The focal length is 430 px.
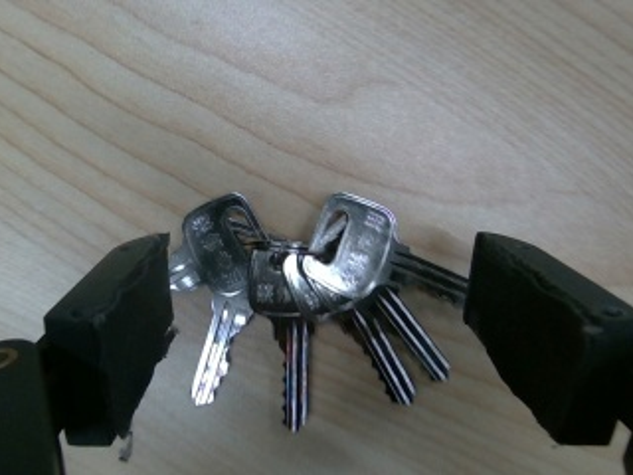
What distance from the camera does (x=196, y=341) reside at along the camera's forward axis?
0.113 meters

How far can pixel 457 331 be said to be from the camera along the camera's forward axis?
11.5cm

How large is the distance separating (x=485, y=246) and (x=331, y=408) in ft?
0.199

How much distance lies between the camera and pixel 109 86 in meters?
0.104

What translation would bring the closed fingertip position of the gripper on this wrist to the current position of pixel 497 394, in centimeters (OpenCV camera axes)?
(4.8, 3.3, 0.5)

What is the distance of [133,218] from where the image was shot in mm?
108

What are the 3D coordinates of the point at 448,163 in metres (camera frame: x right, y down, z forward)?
(0.032, -0.018, 0.109)

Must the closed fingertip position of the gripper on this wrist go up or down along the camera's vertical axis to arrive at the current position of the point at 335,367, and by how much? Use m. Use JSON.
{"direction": "down", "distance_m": 0.026}

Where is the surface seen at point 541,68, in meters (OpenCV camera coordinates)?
(0.054, -0.041, 0.107)

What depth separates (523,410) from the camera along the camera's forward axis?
11.9 centimetres

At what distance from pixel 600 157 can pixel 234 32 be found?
3.73 inches

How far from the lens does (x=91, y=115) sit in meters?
0.104

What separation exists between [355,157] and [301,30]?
0.109ft

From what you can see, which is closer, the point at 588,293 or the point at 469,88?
the point at 588,293

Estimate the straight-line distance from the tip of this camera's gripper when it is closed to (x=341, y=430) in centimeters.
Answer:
4.5

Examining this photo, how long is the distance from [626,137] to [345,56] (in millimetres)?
71

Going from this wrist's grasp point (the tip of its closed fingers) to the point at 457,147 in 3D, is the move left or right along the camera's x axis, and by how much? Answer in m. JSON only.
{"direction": "right", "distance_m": 0.035}

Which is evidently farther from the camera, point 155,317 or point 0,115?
point 0,115

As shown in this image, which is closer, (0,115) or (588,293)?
(588,293)

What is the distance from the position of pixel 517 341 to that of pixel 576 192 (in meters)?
0.053

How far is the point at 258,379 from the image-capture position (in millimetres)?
114

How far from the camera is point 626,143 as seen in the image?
11.0 centimetres

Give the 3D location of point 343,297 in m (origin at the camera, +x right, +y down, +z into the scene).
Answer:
(0.006, 0.014, 0.103)

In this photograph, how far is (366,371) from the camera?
0.377ft
